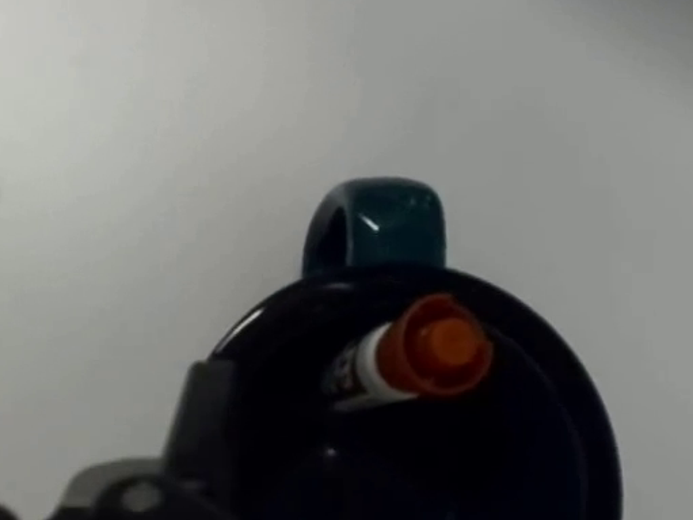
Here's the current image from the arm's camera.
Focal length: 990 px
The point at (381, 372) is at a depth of 20.8 centimeters.
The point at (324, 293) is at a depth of 22.5 centimeters.
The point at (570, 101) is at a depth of 35.5 centimeters.
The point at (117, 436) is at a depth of 29.5 centimeters.
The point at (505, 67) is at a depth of 35.3 centimeters.
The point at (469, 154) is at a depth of 34.2 centimeters.
